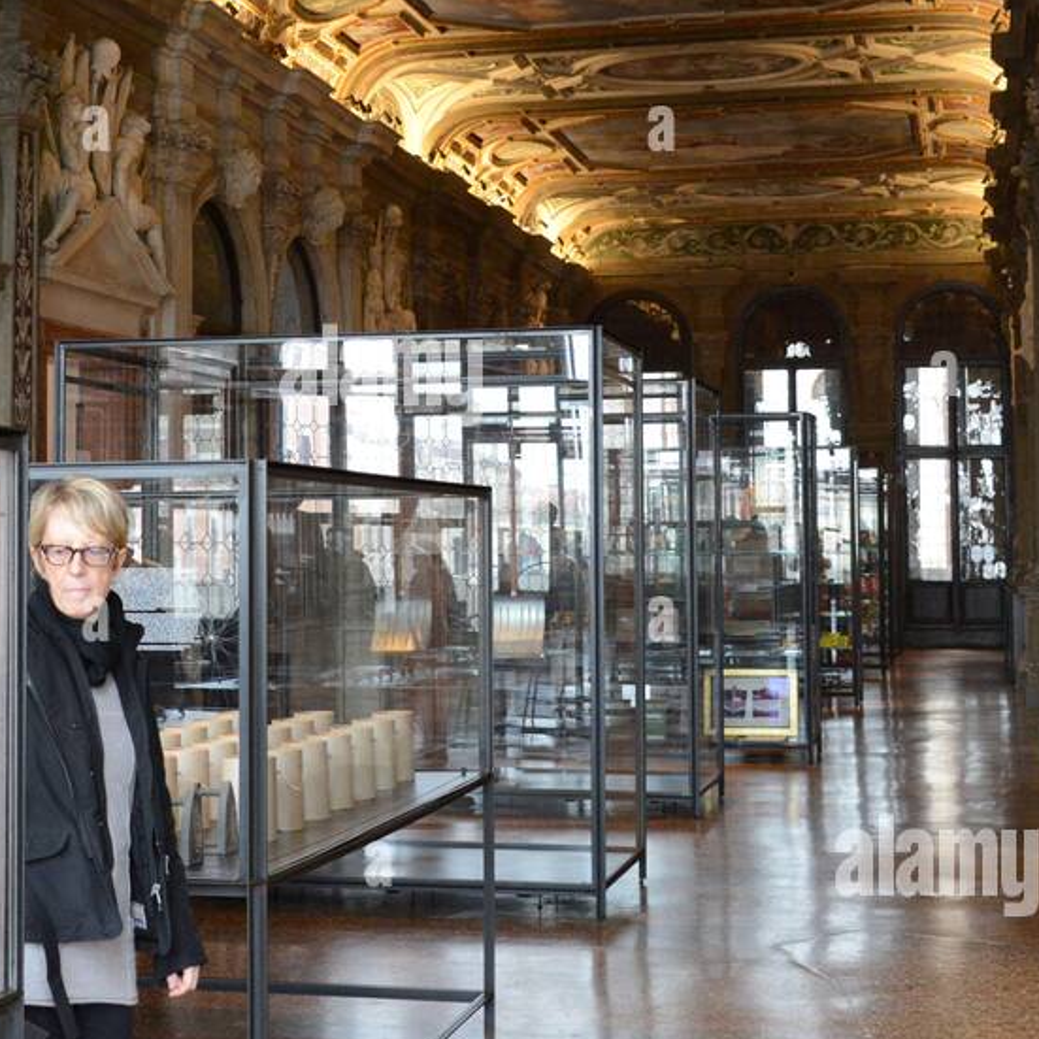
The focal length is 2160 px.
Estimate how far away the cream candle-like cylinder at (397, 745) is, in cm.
678.9
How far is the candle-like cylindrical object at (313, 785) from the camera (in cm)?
596.1
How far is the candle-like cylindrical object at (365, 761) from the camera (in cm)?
640.6
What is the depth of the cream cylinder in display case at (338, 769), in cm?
620.3
